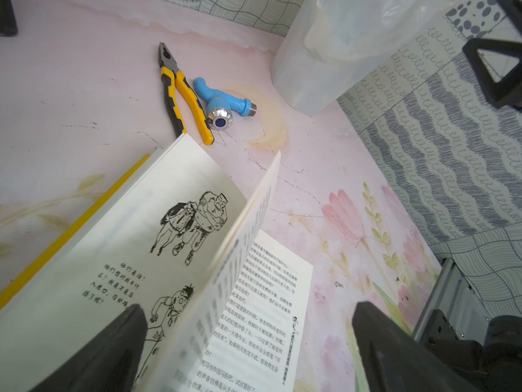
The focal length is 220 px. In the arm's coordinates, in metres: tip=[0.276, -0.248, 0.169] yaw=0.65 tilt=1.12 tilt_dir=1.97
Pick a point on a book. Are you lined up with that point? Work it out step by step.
Book: pixel (170, 248)
Where the gripper would land if lowered vertically: (178, 333)
Gap right in the picture ≈ -0.028 m
Gap up in the picture ≈ 0.052 m
Picture right, in the arm's axes = (cos(yaw), sin(yaw)) = (cos(0.65), sin(0.65)) = (0.796, 0.605)
Picture up, in the arm's axes = (-sin(yaw), cos(yaw)) = (-0.605, 0.796)
Move = gap right × picture right + gap up × picture up = -0.028 × (0.796, 0.605) + 0.052 × (-0.605, 0.796) = (-0.054, 0.024) m
Goal = tip + move = (0.276, -0.248) + (-0.054, 0.024) = (0.222, -0.224) m
Length of the move = √((-0.054)² + 0.024²) = 0.059 m
Lined up (within 0.02 m)? 0.059 ≥ 0.02, so no
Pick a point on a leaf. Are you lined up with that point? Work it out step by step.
Leaf: pixel (94, 178)
Where the gripper would land if lowered vertically: (178, 333)
Gap right in the picture ≈ -0.108 m
Gap up in the picture ≈ 0.124 m
Picture right, in the arm's axes = (cos(yaw), sin(yaw)) = (cos(0.65), sin(0.65)) = (0.796, 0.605)
Picture up, in the arm's axes = (-sin(yaw), cos(yaw)) = (-0.605, 0.796)
Move = gap right × picture right + gap up × picture up = -0.108 × (0.796, 0.605) + 0.124 × (-0.605, 0.796) = (-0.161, 0.033) m
Goal = tip + move = (0.276, -0.248) + (-0.161, 0.033) = (0.115, -0.215) m
Length of the move = √((-0.161)² + 0.033²) = 0.164 m
Lined up (within 0.02 m)? 0.164 ≥ 0.02, so no
